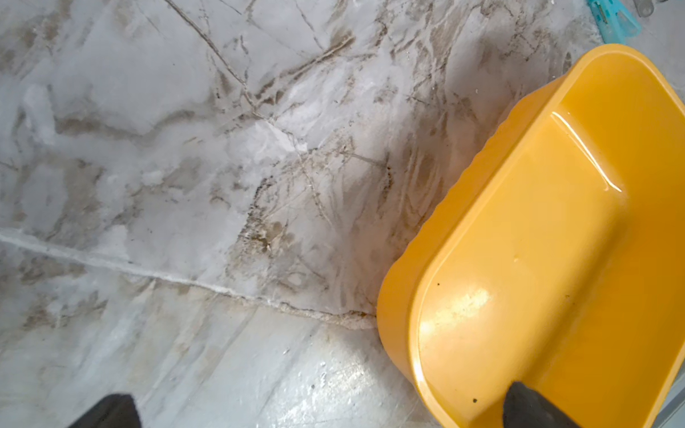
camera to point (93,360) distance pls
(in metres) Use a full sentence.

The range from the camera to point (93,360) is 0.195 metres.

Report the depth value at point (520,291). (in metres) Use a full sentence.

The camera sees point (520,291) at a depth of 0.288 metres.

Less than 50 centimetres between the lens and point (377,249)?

Yes.

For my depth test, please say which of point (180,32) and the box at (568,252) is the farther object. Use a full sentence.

Of point (180,32) and the box at (568,252), the one farther from the camera is the box at (568,252).

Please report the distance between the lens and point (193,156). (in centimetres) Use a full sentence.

Point (193,156) lies at roughly 21.4 centimetres from the camera.

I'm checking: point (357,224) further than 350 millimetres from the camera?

No.

